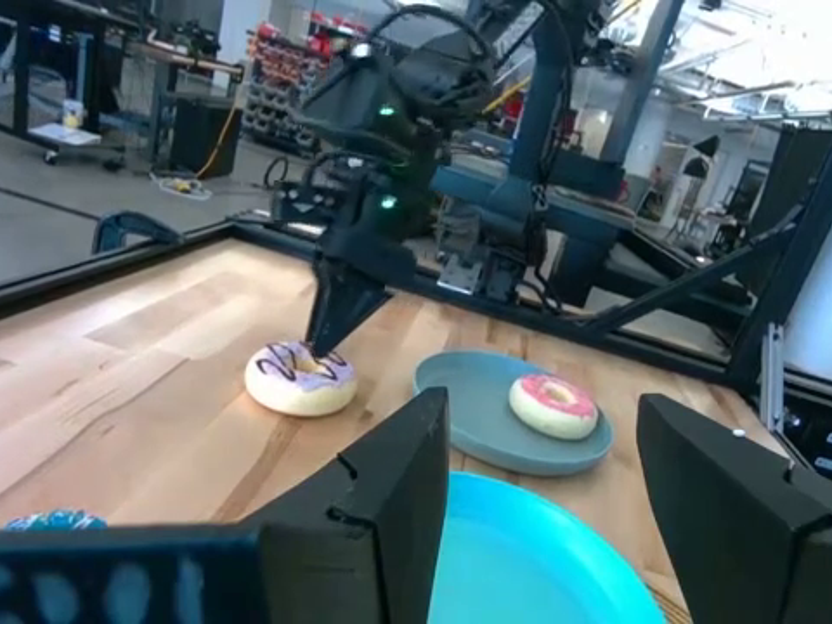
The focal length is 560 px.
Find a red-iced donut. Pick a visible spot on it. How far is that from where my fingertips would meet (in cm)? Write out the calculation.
Where the fingertips would meet: at (552, 417), depth ≈ 11.0 cm
Red-iced donut: at (552, 404), depth ≈ 48.7 cm
Ahead = object depth - fingertip depth = 48.7 - 11.0 = 37.7 cm
Right of the fingertips ≈ 3.4 cm
Down from the fingertips ≈ 5.5 cm
Straight-line distance = √(ahead² + right² + down²) = √(37.7² + 3.4² + 5.5²) = 38.3 cm
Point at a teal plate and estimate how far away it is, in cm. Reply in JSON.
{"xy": [533, 571], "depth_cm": 32.6}
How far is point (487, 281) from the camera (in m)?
0.76
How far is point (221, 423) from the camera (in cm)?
37.4
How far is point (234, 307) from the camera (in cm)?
54.9
